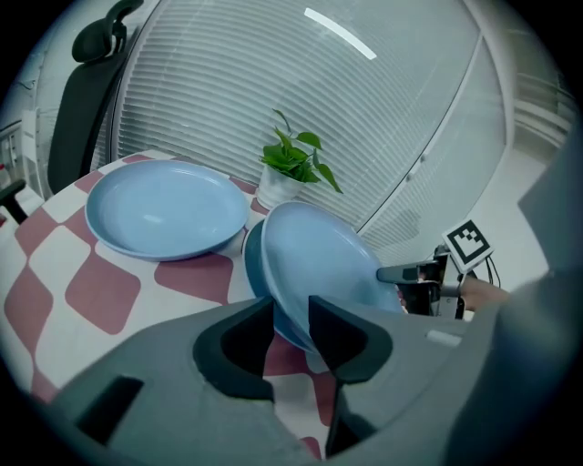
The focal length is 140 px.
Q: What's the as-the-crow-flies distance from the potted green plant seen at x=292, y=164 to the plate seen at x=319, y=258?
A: 0.199 m.
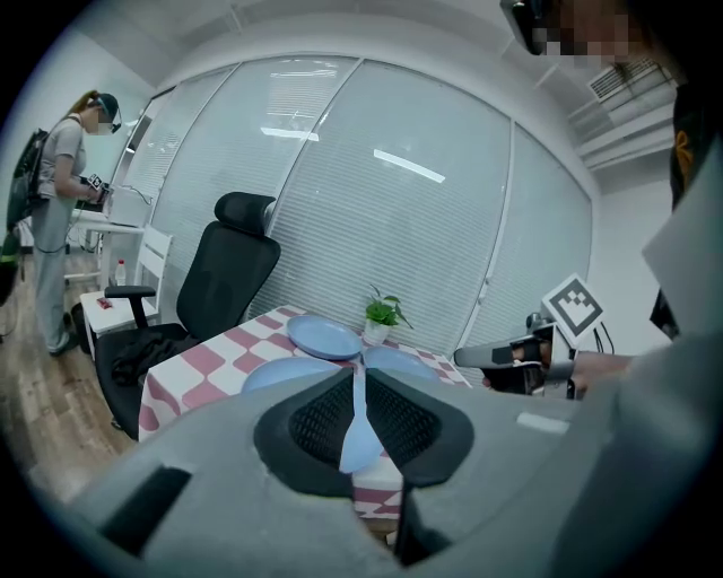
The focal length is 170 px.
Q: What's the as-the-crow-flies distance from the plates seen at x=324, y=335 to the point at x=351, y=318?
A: 0.240 m.
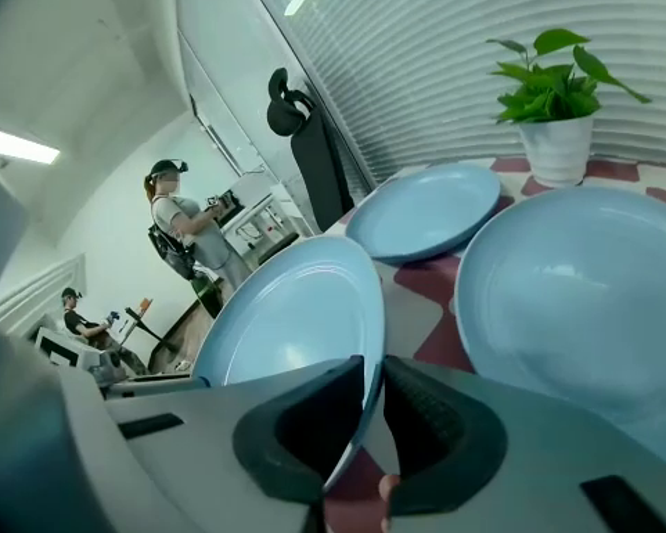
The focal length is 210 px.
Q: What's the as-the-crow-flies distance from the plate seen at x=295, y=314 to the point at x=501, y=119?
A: 0.331 m.
